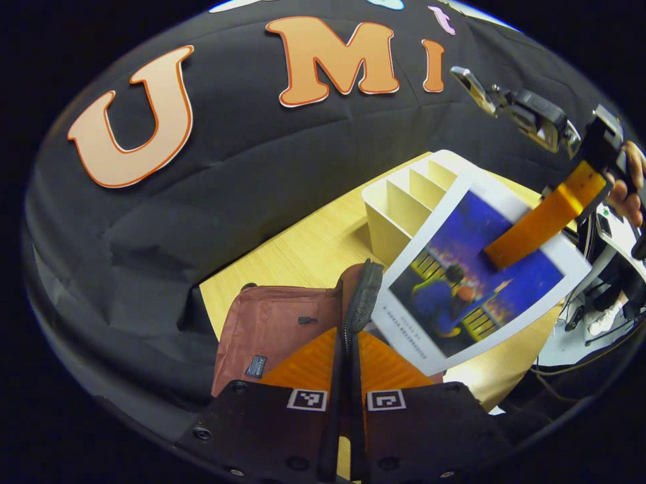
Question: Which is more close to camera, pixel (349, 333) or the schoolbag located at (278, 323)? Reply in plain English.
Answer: pixel (349, 333)

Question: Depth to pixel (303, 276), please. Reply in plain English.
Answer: That's 54.9 cm.

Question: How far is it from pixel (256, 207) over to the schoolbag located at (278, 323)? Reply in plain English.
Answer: About 33.1 cm.

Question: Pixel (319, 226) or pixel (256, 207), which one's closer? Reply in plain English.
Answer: The closer one is pixel (256, 207).

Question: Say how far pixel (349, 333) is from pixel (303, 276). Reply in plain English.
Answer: My estimate is 42.7 cm.

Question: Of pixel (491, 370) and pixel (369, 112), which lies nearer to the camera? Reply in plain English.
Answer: Pixel (491, 370) is nearer the lens.

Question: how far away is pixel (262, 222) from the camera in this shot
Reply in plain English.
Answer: That's 58.9 cm.

